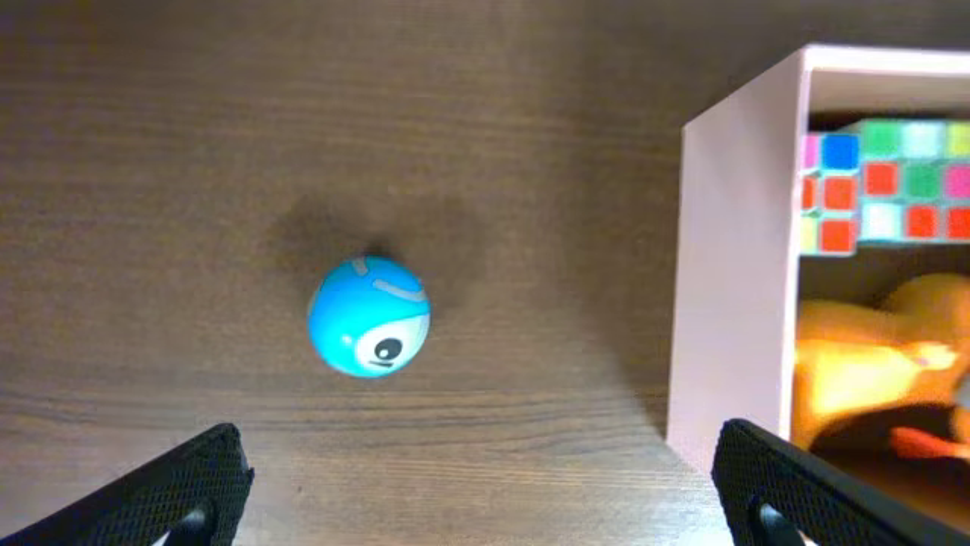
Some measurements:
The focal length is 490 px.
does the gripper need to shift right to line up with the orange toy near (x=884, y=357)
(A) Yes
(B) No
A
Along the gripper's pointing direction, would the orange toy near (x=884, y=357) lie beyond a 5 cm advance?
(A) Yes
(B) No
A
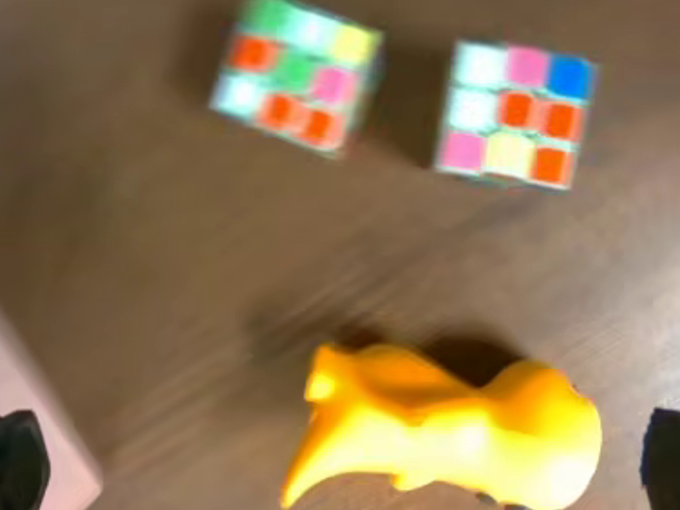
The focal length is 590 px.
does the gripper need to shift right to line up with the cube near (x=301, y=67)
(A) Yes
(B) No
B
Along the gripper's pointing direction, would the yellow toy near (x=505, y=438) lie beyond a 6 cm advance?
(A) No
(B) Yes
B
